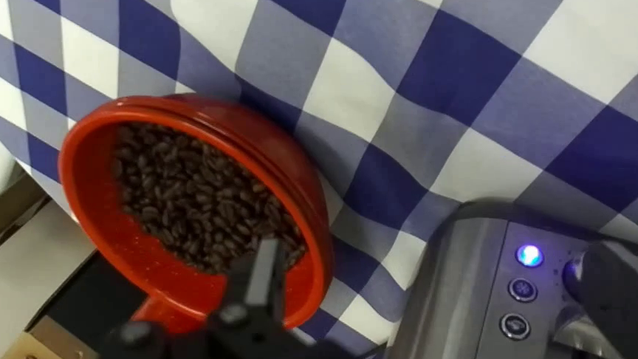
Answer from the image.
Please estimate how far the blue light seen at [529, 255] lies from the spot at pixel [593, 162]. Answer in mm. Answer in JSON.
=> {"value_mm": 53}
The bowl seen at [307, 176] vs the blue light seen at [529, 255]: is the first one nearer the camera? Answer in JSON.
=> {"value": false}
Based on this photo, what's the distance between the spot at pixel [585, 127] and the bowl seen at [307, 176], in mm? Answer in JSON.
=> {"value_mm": 135}
